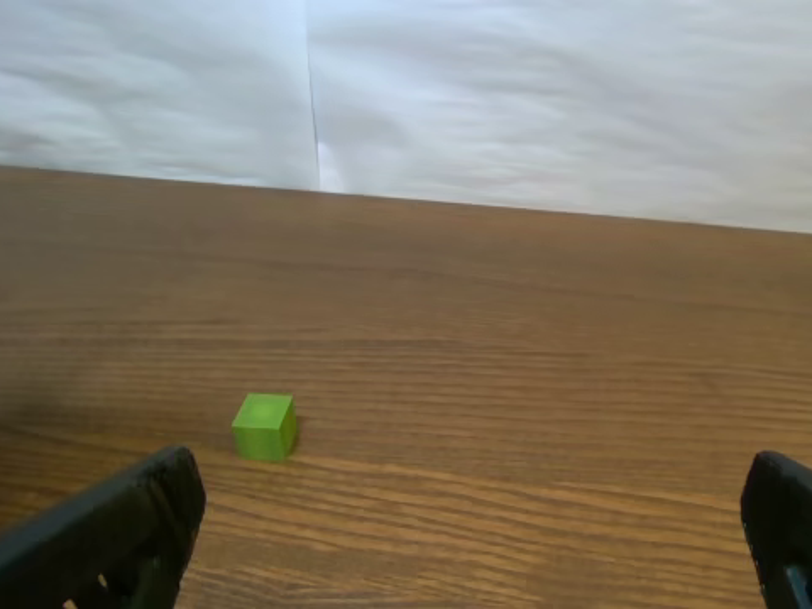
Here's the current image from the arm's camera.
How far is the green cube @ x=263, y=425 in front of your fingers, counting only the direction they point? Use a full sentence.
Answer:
The gripper's remaining advance to be level with the green cube @ x=263, y=425 is 0.163 m.
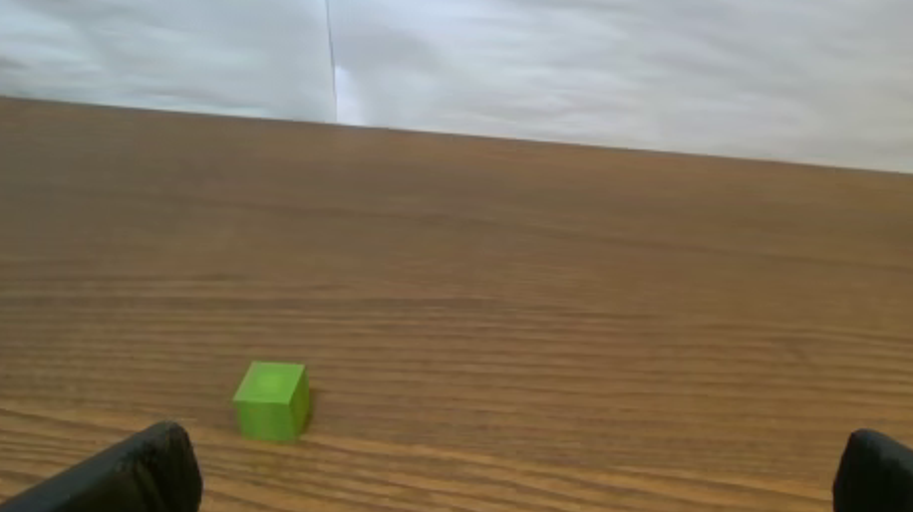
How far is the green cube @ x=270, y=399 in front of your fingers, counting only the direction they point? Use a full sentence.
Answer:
The gripper's remaining advance to be level with the green cube @ x=270, y=399 is 0.163 m.
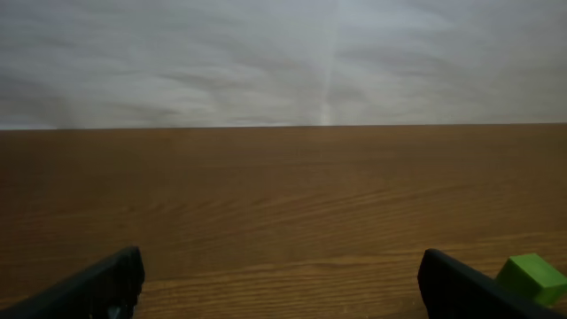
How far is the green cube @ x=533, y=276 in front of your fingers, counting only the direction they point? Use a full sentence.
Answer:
The gripper's remaining advance to be level with the green cube @ x=533, y=276 is 0.089 m.
